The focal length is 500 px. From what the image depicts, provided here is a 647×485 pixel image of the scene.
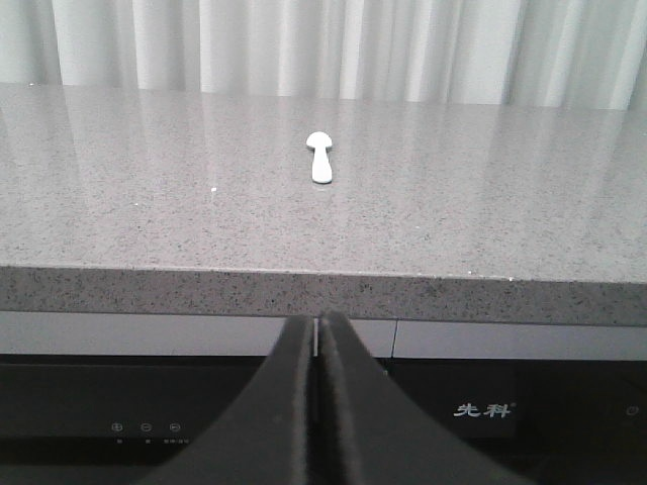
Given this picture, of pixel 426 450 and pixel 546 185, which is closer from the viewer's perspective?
pixel 426 450

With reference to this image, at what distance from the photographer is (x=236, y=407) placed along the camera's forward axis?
0.261ft

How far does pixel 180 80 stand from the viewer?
0.986 m

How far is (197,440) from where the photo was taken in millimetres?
70

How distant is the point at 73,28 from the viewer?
2.995 ft

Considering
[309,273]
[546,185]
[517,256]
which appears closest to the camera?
[309,273]

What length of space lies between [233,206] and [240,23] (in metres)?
0.596

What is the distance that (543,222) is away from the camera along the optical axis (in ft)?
1.532

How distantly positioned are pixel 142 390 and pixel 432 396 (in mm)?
245

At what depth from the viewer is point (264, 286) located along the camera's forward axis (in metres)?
0.373

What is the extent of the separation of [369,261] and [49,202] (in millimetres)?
293

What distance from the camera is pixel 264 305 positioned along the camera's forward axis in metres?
0.381

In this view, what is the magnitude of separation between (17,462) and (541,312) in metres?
0.464

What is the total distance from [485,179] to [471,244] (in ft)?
0.580

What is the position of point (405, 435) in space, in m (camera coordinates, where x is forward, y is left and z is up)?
(0.072, -0.013, -0.030)

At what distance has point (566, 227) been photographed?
1.506 ft

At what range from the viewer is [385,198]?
0.505 meters

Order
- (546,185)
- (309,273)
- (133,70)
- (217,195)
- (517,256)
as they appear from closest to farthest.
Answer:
(309,273)
(517,256)
(217,195)
(546,185)
(133,70)

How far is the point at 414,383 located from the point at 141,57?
0.772m

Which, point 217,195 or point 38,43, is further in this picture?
point 38,43

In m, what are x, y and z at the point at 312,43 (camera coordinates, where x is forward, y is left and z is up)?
(0.954, -0.004, 0.337)

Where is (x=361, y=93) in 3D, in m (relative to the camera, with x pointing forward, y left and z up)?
(0.977, -0.098, 0.251)

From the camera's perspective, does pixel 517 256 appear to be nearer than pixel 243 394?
No
